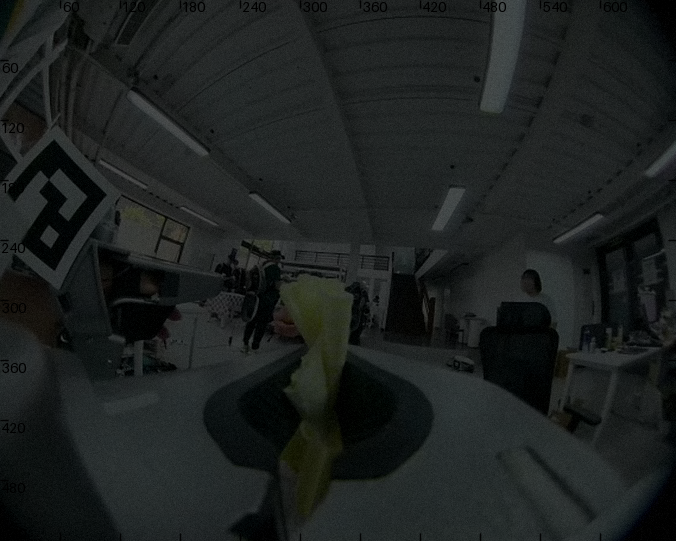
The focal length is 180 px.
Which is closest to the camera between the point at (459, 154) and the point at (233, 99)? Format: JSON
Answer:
{"answer": "point at (233, 99)"}
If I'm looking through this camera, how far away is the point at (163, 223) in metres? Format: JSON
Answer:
{"answer_m": 3.86}
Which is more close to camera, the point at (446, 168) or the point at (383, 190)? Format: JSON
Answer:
{"answer": "point at (446, 168)"}
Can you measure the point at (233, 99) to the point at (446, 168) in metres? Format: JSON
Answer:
{"answer_m": 2.64}
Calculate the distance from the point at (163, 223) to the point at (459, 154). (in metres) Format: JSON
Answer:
{"answer_m": 7.05}
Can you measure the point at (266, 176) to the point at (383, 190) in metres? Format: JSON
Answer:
{"answer_m": 1.95}
